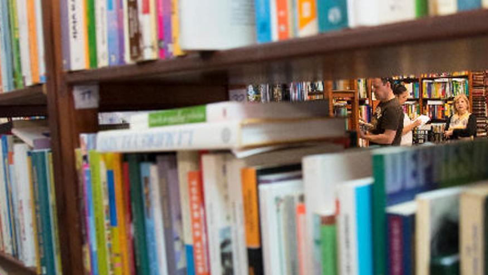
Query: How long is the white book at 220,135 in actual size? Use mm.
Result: I'd put the white book at 220,135 at 314 millimeters.
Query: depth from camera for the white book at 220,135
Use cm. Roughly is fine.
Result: Roughly 100 centimeters.
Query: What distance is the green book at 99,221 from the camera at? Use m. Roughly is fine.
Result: 1.19 meters or so.
